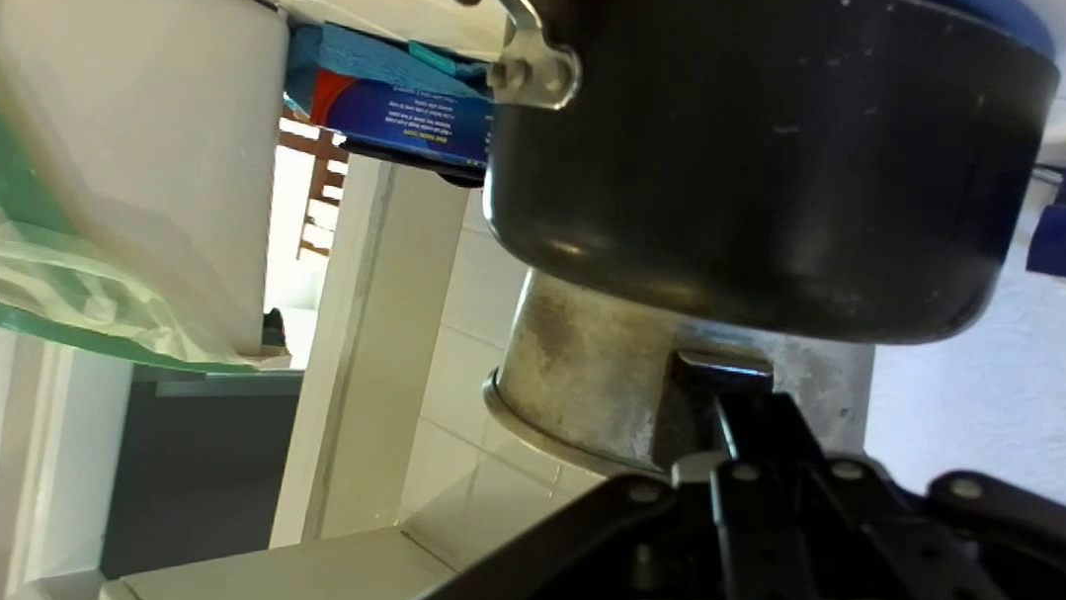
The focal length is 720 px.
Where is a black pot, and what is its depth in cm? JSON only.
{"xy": [768, 182], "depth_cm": 18.3}
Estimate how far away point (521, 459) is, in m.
0.771
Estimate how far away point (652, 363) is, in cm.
21.0
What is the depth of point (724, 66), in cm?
18.1
